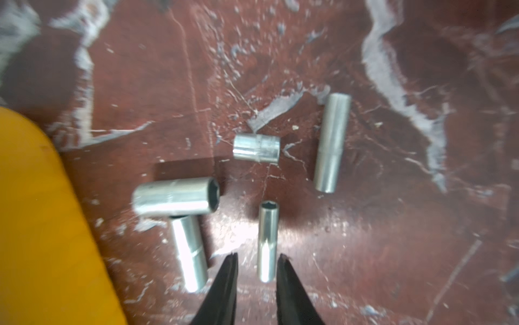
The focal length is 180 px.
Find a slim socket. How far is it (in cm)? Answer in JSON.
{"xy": [336, 113], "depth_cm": 8.9}
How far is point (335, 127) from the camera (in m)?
0.091
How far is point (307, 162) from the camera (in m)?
0.107
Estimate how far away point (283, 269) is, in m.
0.080
